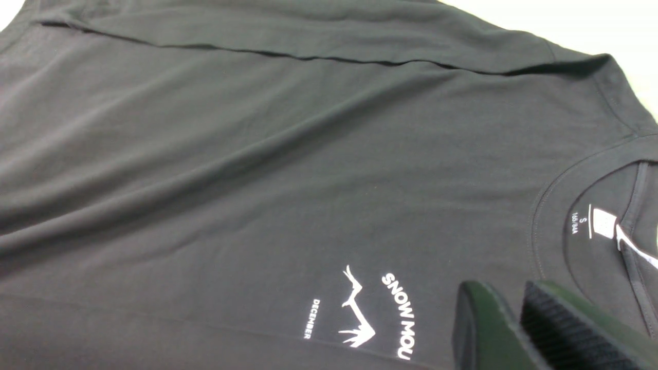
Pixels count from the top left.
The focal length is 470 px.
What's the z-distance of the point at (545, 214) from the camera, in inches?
I'd estimate 14.5 inches.
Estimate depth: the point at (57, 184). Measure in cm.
Close to 41.0 centimeters.
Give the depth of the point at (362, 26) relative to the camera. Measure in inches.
The camera is 19.4 inches from the point at (362, 26).
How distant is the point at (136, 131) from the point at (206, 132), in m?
It comes to 0.065 meters.
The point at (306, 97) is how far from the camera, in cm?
Around 44.6 centimeters.
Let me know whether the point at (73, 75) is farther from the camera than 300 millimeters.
Yes
